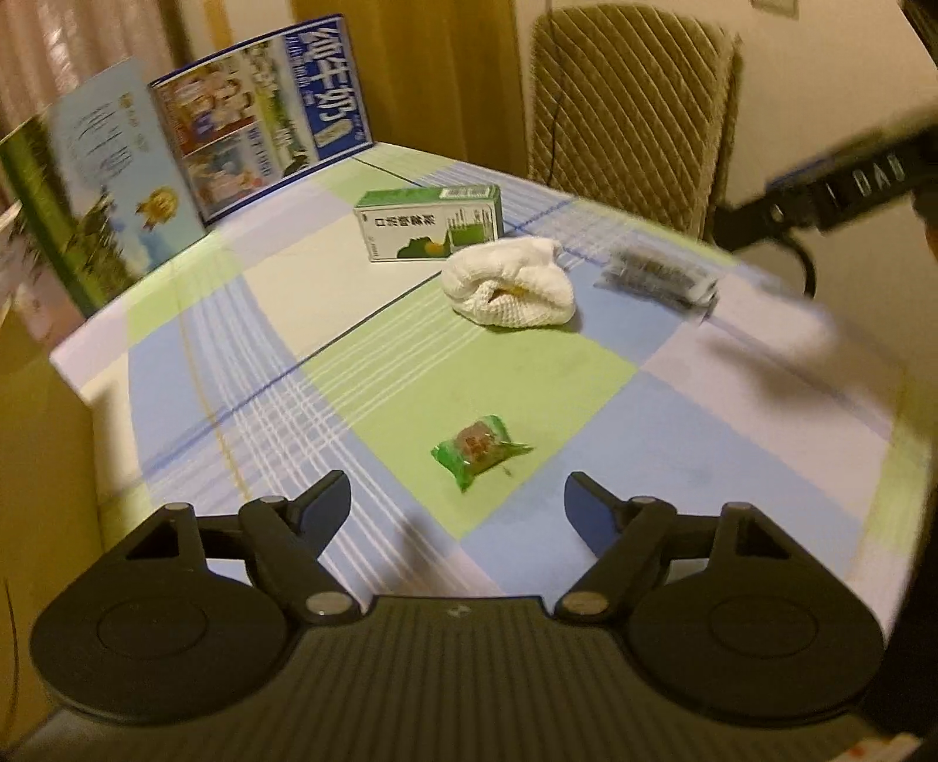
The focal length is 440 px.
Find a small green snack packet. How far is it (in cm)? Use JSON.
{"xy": [478, 450], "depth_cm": 21.5}
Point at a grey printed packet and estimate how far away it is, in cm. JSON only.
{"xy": [660, 276], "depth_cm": 27.2}
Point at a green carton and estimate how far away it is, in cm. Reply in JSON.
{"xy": [431, 221], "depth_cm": 33.1}
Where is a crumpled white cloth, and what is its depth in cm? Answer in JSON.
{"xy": [509, 282], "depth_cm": 26.6}
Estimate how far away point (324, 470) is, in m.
0.23
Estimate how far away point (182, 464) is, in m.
0.25
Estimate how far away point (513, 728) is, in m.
0.04
